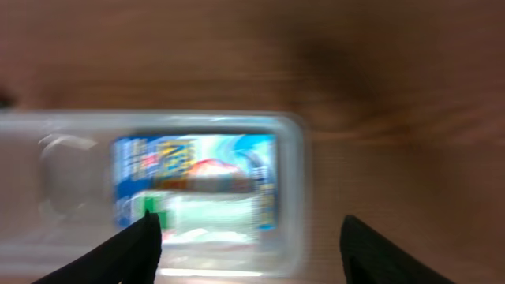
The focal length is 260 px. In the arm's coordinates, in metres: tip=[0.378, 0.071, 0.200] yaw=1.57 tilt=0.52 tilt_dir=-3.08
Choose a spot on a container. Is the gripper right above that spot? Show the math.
Container: pixel (58, 158)
Going straight down, the gripper lands at: (257, 189)
Gap right in the image ≈ -0.247 m
Gap up in the image ≈ 0.030 m
Image right, in the arm's axes = (cos(yaw), sin(yaw)) = (cos(1.57), sin(1.57)) = (0.001, 1.000)
Image up, in the arm's axes = (-sin(yaw), cos(yaw)) = (-1.000, 0.001)
Move = gap right × image right + gap up × image up = -0.247 × (0.001, 1.000) + 0.030 × (-1.000, 0.001) = (-0.030, -0.247) m
New position = tip + move = (0.378, 0.071) + (-0.030, -0.247) = (0.348, -0.176) m
Distance to move = √((-0.030)² + (-0.247)²) = 0.249 m
Lined up (within 0.02 m)? 0.249 ≥ 0.02, so no
